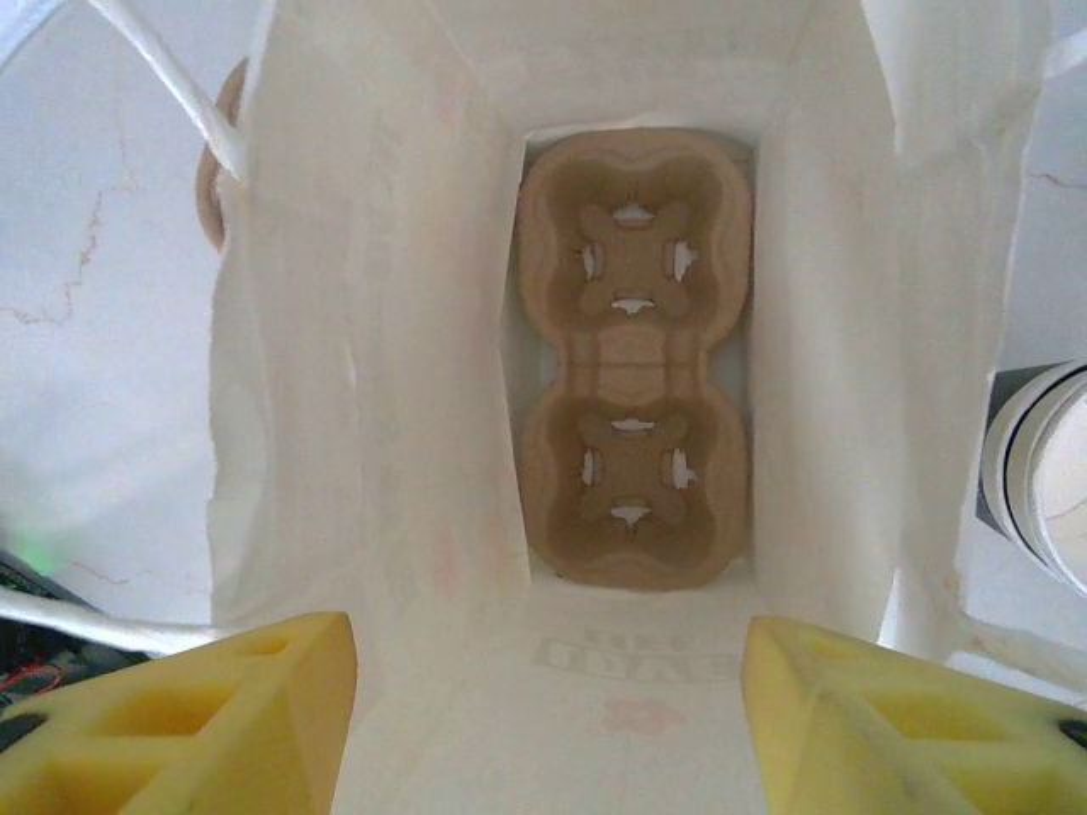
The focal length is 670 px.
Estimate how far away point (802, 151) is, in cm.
21.6
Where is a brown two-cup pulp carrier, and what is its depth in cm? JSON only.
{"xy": [632, 357], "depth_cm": 31.5}
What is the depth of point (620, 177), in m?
0.32
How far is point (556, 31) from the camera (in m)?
0.21
